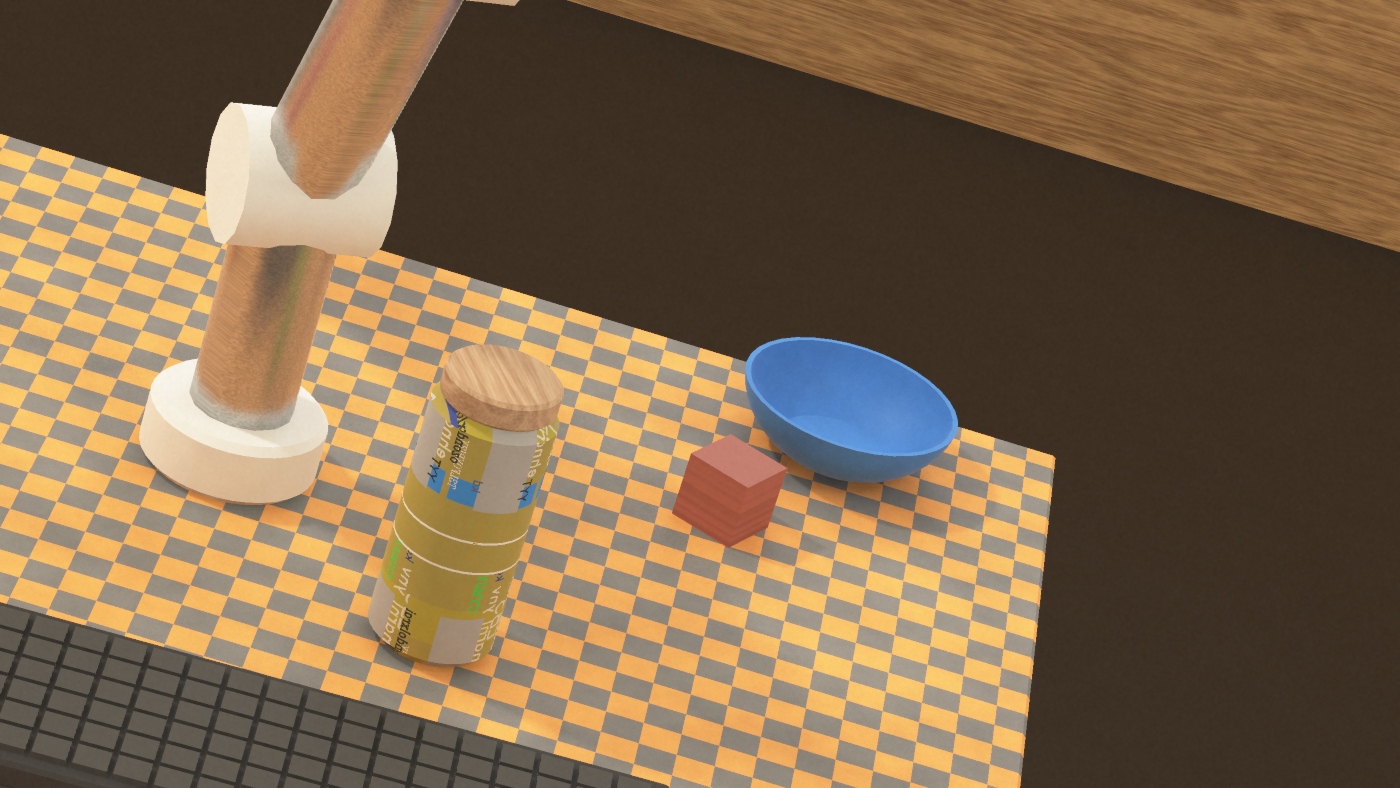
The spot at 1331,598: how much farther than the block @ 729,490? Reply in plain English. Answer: Along the optical axis, the spot at 1331,598 is offset behind the block @ 729,490 by 2.08 meters.
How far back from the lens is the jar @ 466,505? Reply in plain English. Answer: Seen from the camera, the jar @ 466,505 lies at a depth of 2.31 meters.
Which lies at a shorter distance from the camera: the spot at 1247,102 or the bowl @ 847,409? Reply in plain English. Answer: Of the two, the spot at 1247,102 and the bowl @ 847,409, the one nearest the camera is the bowl @ 847,409.
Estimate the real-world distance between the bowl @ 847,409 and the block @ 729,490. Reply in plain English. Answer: Taking depth into account, the bowl @ 847,409 and the block @ 729,490 are 0.18 meters apart.
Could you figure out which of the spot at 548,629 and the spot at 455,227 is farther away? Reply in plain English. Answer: Between the spot at 548,629 and the spot at 455,227, the more distant from the lens is the spot at 455,227.
